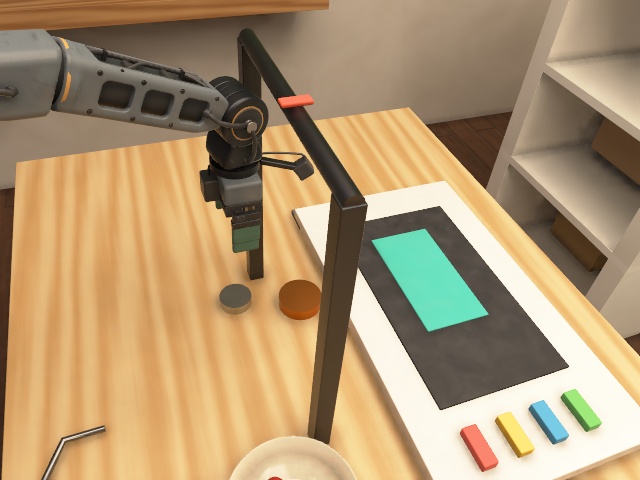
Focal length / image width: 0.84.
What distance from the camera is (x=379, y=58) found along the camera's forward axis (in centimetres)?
258.0

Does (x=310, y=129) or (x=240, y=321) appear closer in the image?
(x=310, y=129)

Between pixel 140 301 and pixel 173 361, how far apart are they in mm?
145

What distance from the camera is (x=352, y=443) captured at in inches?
30.77

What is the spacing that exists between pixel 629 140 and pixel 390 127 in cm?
97.0

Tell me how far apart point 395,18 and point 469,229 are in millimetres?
1692

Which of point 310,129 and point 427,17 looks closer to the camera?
point 310,129

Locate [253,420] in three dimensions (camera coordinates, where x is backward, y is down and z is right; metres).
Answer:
(-0.798, 0.268, -0.099)

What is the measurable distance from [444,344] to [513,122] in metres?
1.300

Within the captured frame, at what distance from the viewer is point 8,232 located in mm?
2159

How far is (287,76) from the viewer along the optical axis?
2.471m

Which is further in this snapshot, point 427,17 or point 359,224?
point 427,17

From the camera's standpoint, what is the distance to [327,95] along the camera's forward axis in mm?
2616

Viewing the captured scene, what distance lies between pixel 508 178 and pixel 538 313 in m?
1.214

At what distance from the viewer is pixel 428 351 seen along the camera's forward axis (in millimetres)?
869

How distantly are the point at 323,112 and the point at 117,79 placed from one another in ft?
7.184

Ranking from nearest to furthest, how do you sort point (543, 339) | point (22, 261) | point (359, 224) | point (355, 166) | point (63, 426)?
point (359, 224), point (63, 426), point (543, 339), point (22, 261), point (355, 166)

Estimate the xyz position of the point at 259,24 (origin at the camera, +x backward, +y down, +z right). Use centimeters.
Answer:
(-226.2, -90.6, -25.4)

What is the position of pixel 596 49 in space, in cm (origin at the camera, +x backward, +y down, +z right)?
(-176.8, -62.6, 90.8)

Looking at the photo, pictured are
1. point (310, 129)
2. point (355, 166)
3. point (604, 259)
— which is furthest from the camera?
point (604, 259)

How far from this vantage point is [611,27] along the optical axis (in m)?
1.726

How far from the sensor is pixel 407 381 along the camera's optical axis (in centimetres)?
83.1

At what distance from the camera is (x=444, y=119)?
9.819 feet
